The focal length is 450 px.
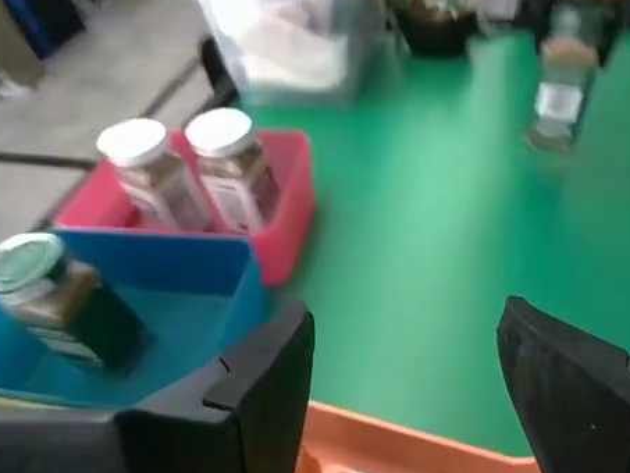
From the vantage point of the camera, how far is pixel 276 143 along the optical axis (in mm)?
427

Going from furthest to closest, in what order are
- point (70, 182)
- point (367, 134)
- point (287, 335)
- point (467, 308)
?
point (70, 182)
point (367, 134)
point (467, 308)
point (287, 335)

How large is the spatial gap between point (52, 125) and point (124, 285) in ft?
9.524

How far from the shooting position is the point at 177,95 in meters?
2.790

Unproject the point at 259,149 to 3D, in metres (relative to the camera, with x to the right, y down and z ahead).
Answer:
(-0.045, -0.072, 0.383)

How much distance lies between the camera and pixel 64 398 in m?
0.364

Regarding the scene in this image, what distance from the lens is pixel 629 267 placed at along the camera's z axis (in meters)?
0.327

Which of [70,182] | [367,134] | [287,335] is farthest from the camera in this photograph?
[70,182]

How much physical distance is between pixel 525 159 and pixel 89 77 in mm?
3459

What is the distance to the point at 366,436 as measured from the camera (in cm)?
24.8

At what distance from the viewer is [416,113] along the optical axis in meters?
0.530

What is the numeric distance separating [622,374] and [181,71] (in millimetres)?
3251

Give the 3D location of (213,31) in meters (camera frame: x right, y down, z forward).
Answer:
(-0.114, -0.235, 0.535)

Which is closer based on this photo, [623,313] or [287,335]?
[287,335]

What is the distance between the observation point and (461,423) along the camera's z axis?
0.282m

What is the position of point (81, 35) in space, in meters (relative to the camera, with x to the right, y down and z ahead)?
(-1.850, -1.606, 3.826)

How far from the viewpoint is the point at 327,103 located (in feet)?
1.856

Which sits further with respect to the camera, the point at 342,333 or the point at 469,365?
the point at 342,333

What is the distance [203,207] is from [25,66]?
355.3cm

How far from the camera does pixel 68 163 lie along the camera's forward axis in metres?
2.518

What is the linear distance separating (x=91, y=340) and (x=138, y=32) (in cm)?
386.7

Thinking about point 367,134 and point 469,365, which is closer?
point 469,365

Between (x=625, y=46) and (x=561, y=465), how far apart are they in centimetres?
64.6
